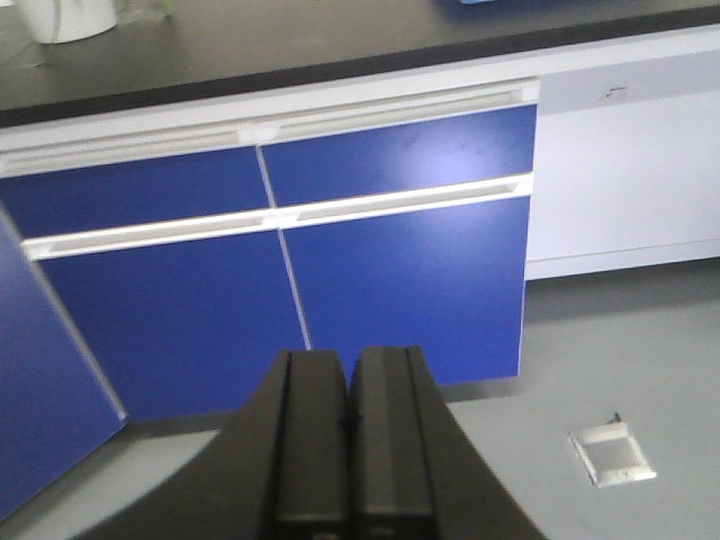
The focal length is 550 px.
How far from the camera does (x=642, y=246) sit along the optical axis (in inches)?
52.83

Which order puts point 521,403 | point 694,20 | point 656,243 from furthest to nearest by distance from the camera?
point 656,243, point 521,403, point 694,20

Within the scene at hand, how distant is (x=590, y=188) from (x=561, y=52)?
0.619 metres

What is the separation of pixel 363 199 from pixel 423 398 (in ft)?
2.427

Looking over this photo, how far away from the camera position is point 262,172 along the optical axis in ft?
2.612

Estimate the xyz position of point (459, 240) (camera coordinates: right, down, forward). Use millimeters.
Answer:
(178, -8, 881)

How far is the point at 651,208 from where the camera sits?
1.276 m

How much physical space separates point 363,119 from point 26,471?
84.6 cm

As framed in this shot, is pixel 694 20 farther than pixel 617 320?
No

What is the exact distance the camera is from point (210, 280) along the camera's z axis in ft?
2.977

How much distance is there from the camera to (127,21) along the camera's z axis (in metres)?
0.980

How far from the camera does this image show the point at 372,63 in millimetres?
682

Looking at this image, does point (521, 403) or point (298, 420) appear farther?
point (521, 403)

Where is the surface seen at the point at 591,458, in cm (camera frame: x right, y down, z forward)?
(44.6, 39.1, 102.6)

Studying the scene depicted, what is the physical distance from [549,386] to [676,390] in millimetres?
240

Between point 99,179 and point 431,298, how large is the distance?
1.816 ft

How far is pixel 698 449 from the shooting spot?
39.75 inches

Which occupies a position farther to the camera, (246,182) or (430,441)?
(246,182)

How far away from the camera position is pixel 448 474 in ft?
0.255

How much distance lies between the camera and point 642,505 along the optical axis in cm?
94.3

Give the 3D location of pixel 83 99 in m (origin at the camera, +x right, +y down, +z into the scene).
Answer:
(-0.331, -0.183, 0.700)

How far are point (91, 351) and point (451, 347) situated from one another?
0.649 m

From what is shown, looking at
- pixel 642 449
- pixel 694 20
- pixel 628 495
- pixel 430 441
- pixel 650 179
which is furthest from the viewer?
pixel 650 179
